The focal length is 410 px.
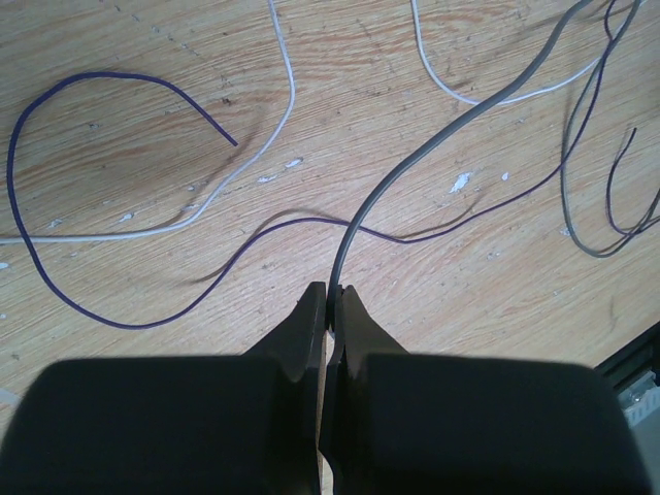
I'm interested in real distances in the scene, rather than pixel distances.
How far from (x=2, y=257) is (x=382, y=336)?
161 millimetres

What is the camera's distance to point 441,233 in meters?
0.249

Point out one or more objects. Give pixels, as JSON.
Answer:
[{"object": "thin grey wire", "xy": [402, 170]}, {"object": "white wire", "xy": [292, 93]}, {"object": "thin purple wire", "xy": [103, 74]}]

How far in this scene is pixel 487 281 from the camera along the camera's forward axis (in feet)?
0.918

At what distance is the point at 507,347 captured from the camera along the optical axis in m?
0.315

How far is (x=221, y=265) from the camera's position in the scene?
0.200 meters

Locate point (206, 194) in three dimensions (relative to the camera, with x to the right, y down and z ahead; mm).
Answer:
(-57, -25, 186)

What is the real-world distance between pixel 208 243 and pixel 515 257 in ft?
0.686

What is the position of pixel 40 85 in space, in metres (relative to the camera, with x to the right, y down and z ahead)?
(-0.108, -0.061, 0.148)

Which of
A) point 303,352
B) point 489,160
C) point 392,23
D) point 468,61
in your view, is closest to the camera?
point 303,352

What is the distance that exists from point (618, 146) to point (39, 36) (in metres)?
0.344

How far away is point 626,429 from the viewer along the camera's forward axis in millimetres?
31

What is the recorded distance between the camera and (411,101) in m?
0.211

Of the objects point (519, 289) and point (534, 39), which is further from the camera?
point (519, 289)

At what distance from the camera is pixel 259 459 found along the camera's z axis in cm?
3.3

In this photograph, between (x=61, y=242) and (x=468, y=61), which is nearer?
(x=61, y=242)

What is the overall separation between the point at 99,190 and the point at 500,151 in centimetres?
21.9

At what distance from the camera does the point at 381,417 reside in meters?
0.032
